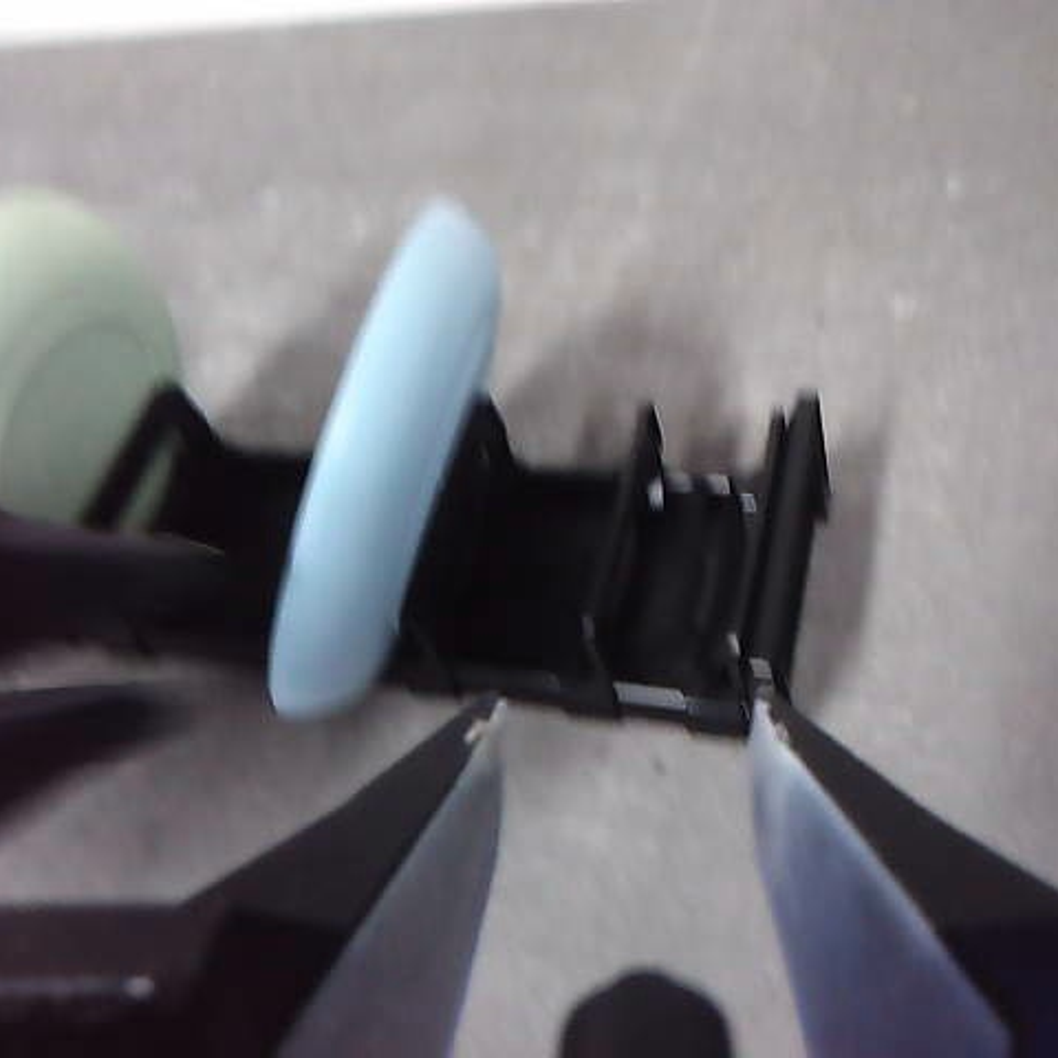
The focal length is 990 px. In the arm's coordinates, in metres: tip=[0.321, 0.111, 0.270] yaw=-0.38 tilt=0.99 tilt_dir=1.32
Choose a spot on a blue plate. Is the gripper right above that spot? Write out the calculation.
Blue plate: at (382, 466)
Spot straight below the gripper: (760, 1025)
Offset right in the image: about -0.090 m
Offset up in the image: about 0.123 m
Image right, in the arm's axes = (cos(yaw), sin(yaw)) = (cos(-0.38), sin(-0.38)) = (0.929, -0.371)
Image up, in the arm's axes = (-sin(yaw), cos(yaw)) = (0.371, 0.929)
Move = offset right * image right + offset up * image up = -0.090 * (0.929, -0.371) + 0.123 * (0.371, 0.929) = (-0.038, 0.148) m
Goal = tip + move = (0.321, 0.111) + (-0.038, 0.148) = (0.283, 0.259) m
Length of the move = sqrt((-0.038)^2 + 0.148^2) = 0.153 m
Lined up (within 0.02 m)? 0.153 >= 0.02, so no
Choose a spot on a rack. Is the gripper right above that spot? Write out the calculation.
Rack: at (677, 574)
Spot straight below the gripper: (760, 1025)
Offset right in the image: about -0.023 m
Offset up in the image: about 0.173 m
Image right, in the arm's axes = (cos(yaw), sin(yaw)) = (cos(-0.38), sin(-0.38)) = (0.929, -0.371)
Image up, in the arm's axes = (-sin(yaw), cos(yaw)) = (0.371, 0.929)
Move = offset right * image right + offset up * image up = -0.023 * (0.929, -0.371) + 0.173 * (0.371, 0.929) = (0.043, 0.169) m
Goal = tip + move = (0.321, 0.111) + (0.043, 0.169) = (0.364, 0.280) m
Length of the move = sqrt(0.043^2 + 0.169^2) = 0.174 m
Lined up (within 0.02 m)? 0.174 >= 0.02, so no
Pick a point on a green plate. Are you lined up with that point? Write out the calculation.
Green plate: at (27, 333)
Spot straight below the gripper: (760, 1025)
Offset right in the image: about -0.270 m
Offset up in the image: about 0.237 m
Image right, in the arm's axes = (cos(yaw), sin(yaw)) = (cos(-0.38), sin(-0.38)) = (0.929, -0.371)
Image up, in the arm's axes = (-sin(yaw), cos(yaw)) = (0.371, 0.929)
Move = offset right * image right + offset up * image up = -0.270 * (0.929, -0.371) + 0.237 * (0.371, 0.929) = (-0.163, 0.320) m
Goal = tip + move = (0.321, 0.111) + (-0.163, 0.320) = (0.158, 0.431) m
Length of the move = sqrt((-0.163)^2 + 0.320^2) = 0.359 m
Lined up (within 0.02 m)? 0.359 >= 0.02, so no
